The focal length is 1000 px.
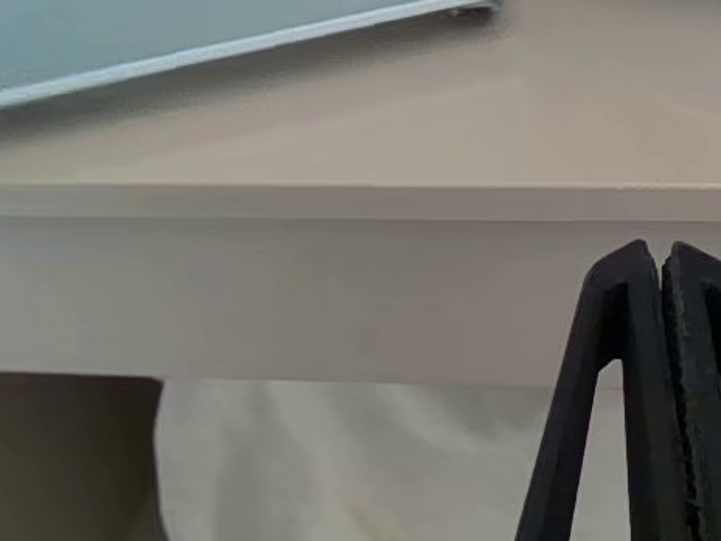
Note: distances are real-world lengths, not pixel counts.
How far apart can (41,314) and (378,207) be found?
157mm

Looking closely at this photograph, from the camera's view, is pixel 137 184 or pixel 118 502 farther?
pixel 118 502

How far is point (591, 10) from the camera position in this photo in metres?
0.420

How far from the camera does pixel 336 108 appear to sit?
386 mm

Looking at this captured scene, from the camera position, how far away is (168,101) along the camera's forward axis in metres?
0.411

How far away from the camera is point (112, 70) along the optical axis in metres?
0.400

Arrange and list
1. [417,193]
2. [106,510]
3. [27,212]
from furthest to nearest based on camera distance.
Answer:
[106,510] > [27,212] > [417,193]

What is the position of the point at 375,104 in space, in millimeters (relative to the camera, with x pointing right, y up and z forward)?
(7, 61, 384)

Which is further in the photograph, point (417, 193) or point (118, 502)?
point (118, 502)

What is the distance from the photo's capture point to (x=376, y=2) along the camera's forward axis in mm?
407

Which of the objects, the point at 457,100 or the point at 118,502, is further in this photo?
the point at 118,502

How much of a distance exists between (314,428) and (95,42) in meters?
0.271

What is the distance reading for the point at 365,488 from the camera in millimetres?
608

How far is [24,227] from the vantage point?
0.395 m

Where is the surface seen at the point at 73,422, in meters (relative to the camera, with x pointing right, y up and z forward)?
(-0.215, -0.118, 0.836)

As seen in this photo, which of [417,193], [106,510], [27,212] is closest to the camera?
[417,193]

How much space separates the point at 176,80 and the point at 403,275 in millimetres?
127

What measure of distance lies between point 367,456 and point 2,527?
30.2 cm

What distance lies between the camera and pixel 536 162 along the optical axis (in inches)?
13.28

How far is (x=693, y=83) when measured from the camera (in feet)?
1.190

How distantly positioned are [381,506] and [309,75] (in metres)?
0.297

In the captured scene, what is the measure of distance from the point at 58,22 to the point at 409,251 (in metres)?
0.148

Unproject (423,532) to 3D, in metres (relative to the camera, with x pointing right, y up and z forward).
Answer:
(0.038, -0.158, 0.611)
